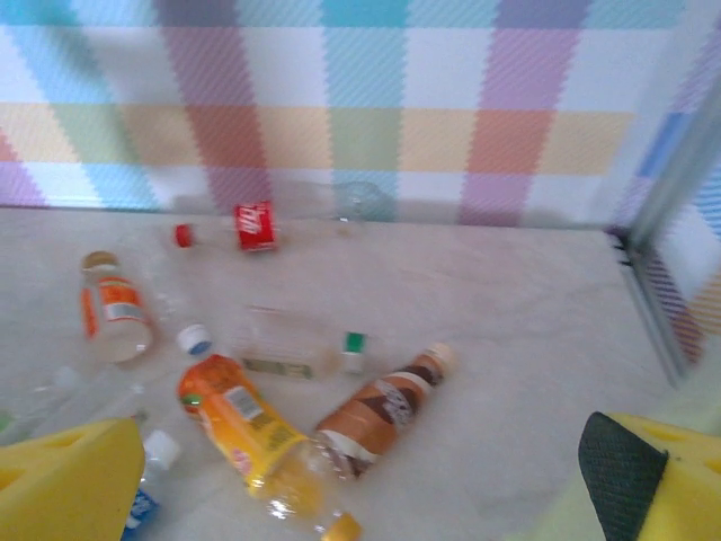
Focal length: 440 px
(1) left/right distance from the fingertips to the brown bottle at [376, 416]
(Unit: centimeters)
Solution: About 1.6 cm right.
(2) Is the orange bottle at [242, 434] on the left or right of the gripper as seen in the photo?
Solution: It's left for the orange bottle at [242, 434].
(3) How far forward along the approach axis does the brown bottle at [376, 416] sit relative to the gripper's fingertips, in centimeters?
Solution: The brown bottle at [376, 416]: 21.6 cm.
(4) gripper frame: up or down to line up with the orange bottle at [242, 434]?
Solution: Go down.
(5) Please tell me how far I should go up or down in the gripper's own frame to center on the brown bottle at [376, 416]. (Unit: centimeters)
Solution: Go 20.4 cm down.
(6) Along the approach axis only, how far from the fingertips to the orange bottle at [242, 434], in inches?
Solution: Around 7.9 in to go.
